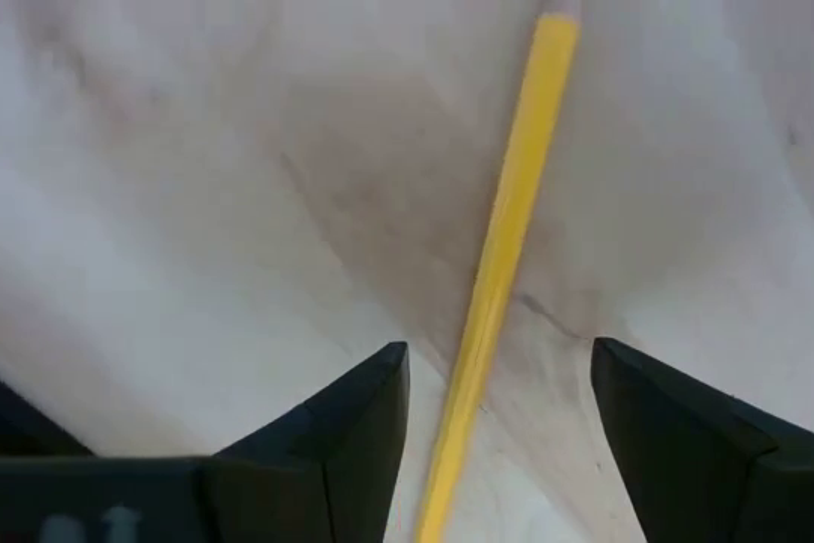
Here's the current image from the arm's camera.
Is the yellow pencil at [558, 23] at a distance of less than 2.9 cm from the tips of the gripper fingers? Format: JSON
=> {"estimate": false}
